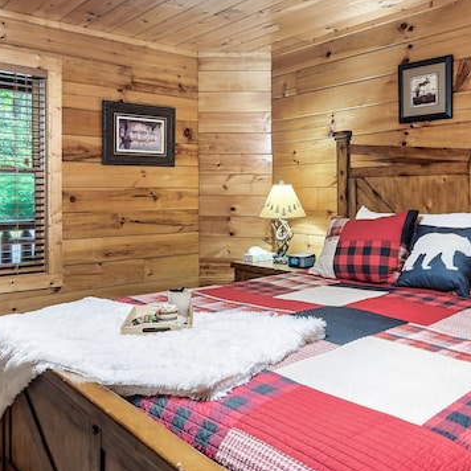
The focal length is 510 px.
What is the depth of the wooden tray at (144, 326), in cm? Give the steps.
Endpoints: (124, 320), (193, 315)
Physical size: about 22.5 cm
Size in pixels = sqrt((193 - 124)^2 + (320 - 315)^2) = 69 px
Depth = focal length * physical size / size in pixels = 510 * 22.5 / 69 = 166.3 cm
